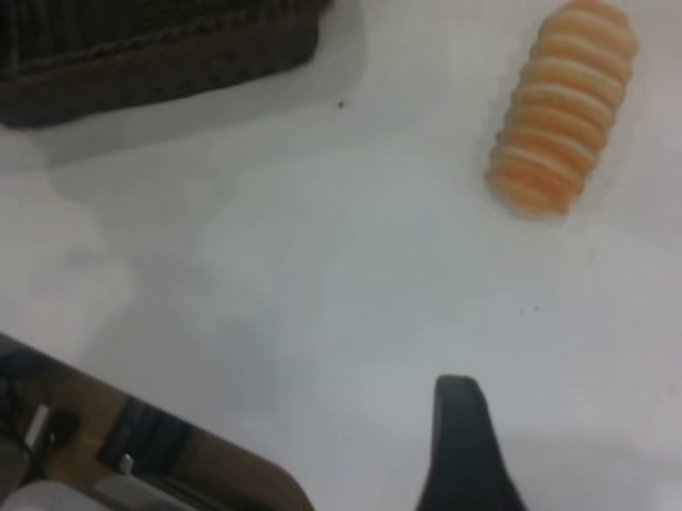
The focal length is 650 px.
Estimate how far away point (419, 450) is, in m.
0.391
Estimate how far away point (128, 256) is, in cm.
45.8
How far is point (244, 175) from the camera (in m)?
0.461
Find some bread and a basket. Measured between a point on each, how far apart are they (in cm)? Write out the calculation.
Bread: pixel (569, 96), depth ≈ 39.3 cm
Basket: pixel (77, 58), depth ≈ 39.5 cm
Gap in the image plane ≈ 29.7 cm
Depth gap = 39.5 - 39.3 = 0.2 cm
Straight-line distance = √(gap in the image plane² + depth gap²) = √(29.7² + 0.2²) = 29.7 cm
